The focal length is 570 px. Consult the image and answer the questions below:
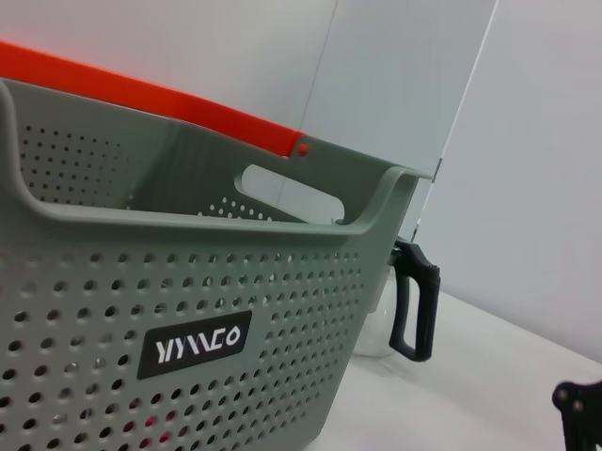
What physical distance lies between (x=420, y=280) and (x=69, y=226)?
15.88 inches

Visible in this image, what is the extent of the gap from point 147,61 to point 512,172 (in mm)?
621

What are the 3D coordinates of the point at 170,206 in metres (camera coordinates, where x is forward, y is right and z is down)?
(0.499, -0.109, -0.020)

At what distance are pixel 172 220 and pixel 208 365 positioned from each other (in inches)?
3.17

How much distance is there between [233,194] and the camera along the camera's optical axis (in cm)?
48.1

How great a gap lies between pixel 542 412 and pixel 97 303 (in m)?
0.510

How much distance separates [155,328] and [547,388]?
1.828 feet

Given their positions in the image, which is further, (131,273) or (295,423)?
(295,423)

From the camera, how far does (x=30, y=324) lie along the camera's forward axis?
0.184m

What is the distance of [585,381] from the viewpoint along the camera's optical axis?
0.711 m

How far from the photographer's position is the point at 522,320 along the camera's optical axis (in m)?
0.891

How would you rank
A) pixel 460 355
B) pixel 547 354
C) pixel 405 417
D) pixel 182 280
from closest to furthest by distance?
pixel 182 280 < pixel 405 417 < pixel 460 355 < pixel 547 354

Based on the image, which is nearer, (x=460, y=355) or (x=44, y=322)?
(x=44, y=322)

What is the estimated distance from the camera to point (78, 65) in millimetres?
426

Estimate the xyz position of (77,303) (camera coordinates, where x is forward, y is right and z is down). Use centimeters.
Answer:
(19.3, -7.3, 2.5)

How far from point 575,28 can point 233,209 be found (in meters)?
0.635

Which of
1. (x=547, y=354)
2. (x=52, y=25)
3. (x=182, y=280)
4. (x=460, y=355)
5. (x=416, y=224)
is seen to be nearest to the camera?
(x=182, y=280)

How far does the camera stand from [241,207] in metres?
0.477

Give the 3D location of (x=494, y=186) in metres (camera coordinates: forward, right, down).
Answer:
(0.907, 0.312, -0.068)

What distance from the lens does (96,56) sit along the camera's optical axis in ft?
1.439

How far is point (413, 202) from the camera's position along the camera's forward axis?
95.9 centimetres

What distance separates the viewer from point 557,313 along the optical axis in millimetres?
863

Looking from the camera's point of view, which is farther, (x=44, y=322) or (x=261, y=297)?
(x=261, y=297)
